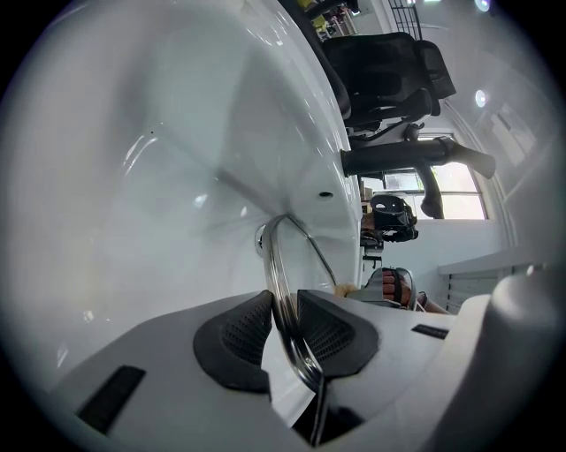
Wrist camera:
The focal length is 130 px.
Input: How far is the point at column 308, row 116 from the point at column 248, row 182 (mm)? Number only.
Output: 100
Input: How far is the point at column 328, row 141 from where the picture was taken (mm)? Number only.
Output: 131
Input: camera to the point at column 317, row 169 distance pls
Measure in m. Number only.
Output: 0.148
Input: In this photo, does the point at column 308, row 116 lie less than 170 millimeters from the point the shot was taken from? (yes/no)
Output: yes
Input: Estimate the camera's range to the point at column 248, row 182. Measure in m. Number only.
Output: 0.161
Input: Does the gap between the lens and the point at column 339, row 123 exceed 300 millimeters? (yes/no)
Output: no
